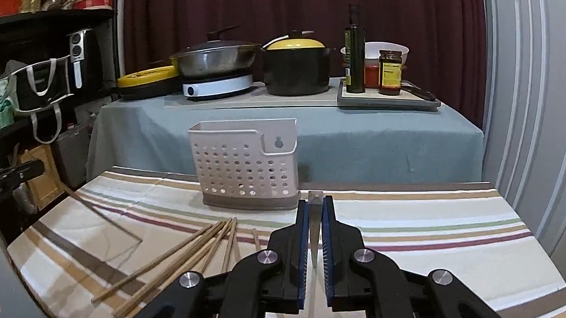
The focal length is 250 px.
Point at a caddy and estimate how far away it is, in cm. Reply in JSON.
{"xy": [245, 160], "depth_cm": 39.7}
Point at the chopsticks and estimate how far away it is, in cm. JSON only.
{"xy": [179, 257], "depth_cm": 29.7}
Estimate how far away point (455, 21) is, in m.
0.76
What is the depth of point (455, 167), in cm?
56.7
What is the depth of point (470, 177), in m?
0.56
